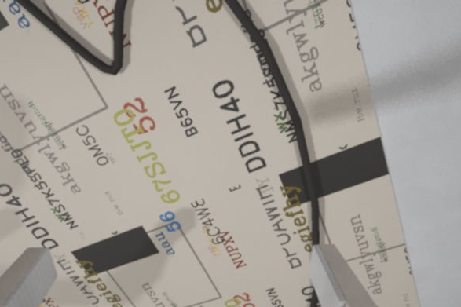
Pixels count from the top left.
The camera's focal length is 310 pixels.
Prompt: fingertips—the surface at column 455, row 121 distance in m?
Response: approx. 0.168 m

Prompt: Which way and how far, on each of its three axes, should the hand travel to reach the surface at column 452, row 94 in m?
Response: right: 0.138 m, then up: 0.039 m, then forward: 0.083 m

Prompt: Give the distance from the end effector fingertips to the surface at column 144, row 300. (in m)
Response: approx. 0.159 m

